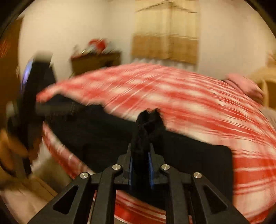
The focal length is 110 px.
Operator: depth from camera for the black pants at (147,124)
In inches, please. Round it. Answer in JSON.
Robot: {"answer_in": 6}
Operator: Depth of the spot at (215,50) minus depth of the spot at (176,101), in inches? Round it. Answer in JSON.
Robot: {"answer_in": 39}
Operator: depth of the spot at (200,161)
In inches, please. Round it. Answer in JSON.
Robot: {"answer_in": 6}
